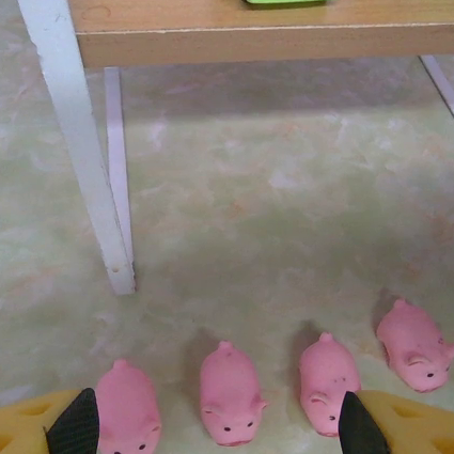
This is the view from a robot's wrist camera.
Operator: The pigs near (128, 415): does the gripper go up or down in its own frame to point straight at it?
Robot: down
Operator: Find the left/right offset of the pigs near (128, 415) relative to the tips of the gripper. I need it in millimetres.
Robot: 43 mm left
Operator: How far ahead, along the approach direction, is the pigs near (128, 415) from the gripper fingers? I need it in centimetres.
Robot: 6.3 cm
